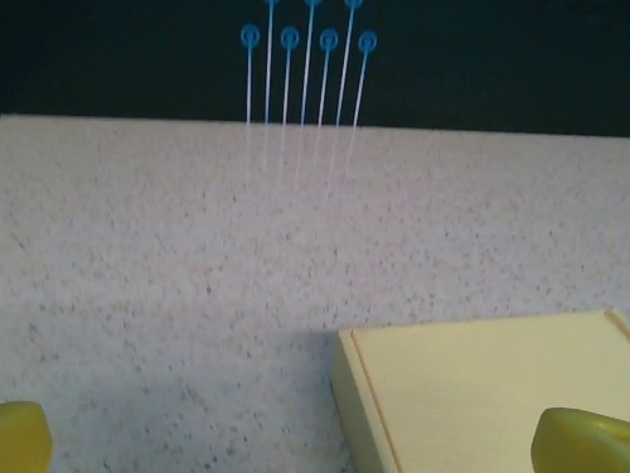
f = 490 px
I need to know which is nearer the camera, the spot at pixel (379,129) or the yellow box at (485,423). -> Comparing how far the spot at pixel (379,129) and the yellow box at (485,423) are from the camera, the nearer is the yellow box at (485,423).
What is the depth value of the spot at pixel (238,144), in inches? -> From the lens, the spot at pixel (238,144) is about 18.3in away.
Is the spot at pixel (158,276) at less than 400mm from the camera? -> yes
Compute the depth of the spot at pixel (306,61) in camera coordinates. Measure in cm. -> The z-distance from the camera to the spot at pixel (306,61) is 47.3cm.
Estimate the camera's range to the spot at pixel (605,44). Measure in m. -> Seen from the camera, the spot at pixel (605,44) lies at a depth of 0.497m.
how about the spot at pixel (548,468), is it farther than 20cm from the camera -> no
